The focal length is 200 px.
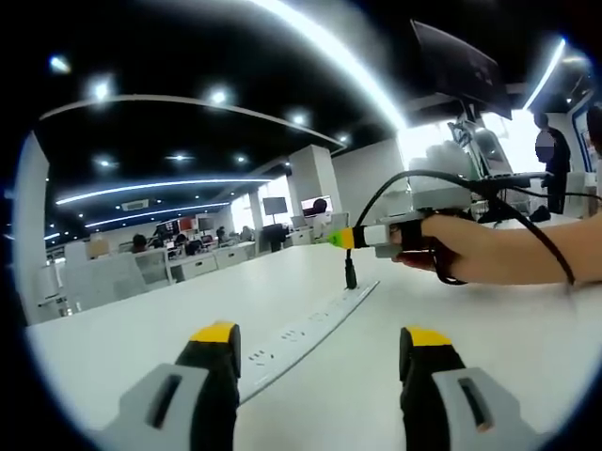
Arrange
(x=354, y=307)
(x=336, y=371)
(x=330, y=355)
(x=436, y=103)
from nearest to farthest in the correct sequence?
(x=336, y=371)
(x=330, y=355)
(x=354, y=307)
(x=436, y=103)

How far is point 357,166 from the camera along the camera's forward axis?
5.30 metres

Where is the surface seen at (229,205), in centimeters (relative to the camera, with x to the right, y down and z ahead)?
(-265.3, -82.9, 578.0)

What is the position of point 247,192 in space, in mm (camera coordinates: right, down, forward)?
(-2099, -1241, 5894)

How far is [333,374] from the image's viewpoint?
0.409 feet

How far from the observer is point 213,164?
4.19 metres

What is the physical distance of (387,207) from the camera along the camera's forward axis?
6.983 ft

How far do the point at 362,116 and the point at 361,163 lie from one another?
1746mm

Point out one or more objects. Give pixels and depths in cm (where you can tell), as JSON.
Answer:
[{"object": "white power strip", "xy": [301, 333], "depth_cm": 19.5}, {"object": "black USB plug", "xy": [350, 273], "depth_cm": 28.6}, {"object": "white desk", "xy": [527, 348]}]

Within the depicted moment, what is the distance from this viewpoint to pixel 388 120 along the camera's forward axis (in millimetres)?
3772

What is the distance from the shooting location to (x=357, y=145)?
16.279ft

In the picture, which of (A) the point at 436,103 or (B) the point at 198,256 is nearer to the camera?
(B) the point at 198,256

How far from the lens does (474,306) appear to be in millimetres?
147

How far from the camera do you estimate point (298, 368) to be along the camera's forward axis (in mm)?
137

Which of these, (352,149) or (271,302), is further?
(352,149)

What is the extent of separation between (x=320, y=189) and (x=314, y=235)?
127.7cm

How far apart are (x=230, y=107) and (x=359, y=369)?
2.96 m

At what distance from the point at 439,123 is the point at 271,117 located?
374.2 centimetres
